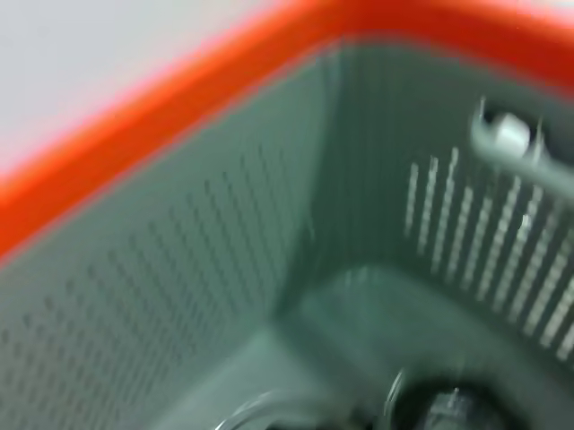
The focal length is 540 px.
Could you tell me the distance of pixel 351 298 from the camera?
38.6cm

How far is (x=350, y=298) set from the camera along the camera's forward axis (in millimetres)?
386

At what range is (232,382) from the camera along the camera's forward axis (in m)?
0.358

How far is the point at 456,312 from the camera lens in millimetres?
364

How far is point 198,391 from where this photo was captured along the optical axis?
1.156 ft

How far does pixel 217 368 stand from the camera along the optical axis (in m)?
0.359

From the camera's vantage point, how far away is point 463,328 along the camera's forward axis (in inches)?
14.13
